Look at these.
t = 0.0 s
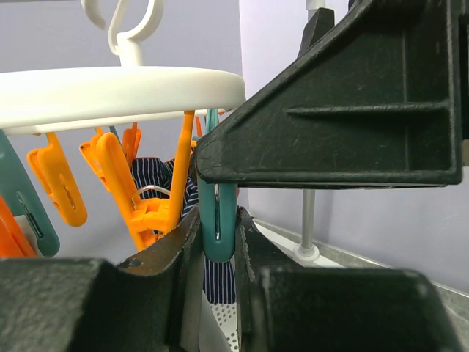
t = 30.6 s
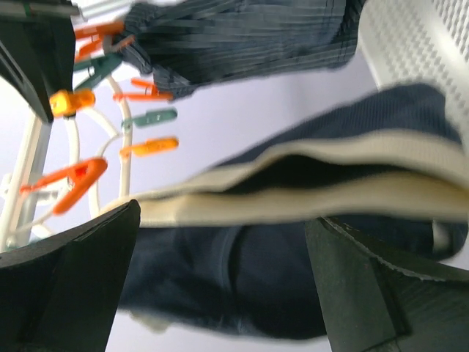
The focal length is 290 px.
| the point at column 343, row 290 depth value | 9.8 cm |
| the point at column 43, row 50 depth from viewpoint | 22.6 cm |
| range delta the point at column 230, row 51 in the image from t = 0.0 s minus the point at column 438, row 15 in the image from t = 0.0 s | 55.4 cm |
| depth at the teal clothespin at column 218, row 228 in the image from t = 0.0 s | 11.8 cm |
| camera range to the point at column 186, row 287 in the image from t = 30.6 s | 18.8 cm |
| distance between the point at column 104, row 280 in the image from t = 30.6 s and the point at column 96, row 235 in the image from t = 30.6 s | 2.0 cm |
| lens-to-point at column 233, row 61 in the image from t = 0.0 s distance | 65.8 cm |
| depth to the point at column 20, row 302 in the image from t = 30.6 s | 6.8 cm |
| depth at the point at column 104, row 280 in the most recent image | 11.0 cm |
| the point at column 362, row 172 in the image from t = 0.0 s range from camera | 9.2 cm |
